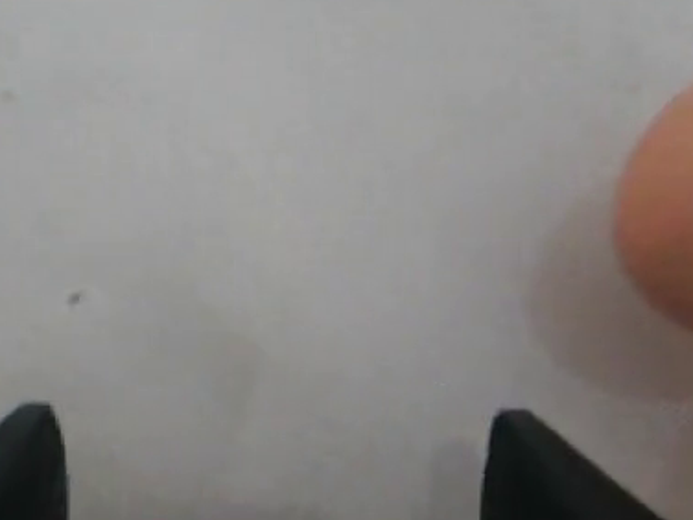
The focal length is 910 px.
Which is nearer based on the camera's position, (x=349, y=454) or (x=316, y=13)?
(x=349, y=454)

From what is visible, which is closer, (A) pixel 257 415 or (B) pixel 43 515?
(B) pixel 43 515

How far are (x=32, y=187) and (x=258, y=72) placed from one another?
0.045 meters

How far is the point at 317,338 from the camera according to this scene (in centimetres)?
14.6

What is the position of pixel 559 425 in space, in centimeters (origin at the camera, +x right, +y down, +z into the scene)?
(3.3, 2.6, 14.6)

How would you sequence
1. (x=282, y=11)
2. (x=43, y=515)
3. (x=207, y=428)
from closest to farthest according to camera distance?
(x=43, y=515) < (x=207, y=428) < (x=282, y=11)

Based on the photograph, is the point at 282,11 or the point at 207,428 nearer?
the point at 207,428

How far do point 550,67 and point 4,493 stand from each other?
0.122 metres

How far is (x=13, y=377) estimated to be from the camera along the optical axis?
0.139 m

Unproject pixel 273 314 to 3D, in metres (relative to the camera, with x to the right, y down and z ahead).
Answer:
(-0.012, 0.009, 0.147)

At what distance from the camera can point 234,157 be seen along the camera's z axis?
156 millimetres

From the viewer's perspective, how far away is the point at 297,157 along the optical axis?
158mm

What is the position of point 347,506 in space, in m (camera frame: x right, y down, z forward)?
(0.000, 0.037, 0.138)

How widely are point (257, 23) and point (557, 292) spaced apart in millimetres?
72

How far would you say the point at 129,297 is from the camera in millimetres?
145

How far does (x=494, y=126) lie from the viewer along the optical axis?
164 mm

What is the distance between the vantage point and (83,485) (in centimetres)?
13.4

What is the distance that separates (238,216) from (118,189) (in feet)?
0.069

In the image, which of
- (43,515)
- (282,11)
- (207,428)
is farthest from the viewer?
(282,11)

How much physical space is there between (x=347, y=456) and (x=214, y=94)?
0.220ft

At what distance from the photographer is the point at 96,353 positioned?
0.141 meters

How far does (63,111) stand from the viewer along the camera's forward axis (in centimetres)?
15.6

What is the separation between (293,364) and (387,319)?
0.017 metres
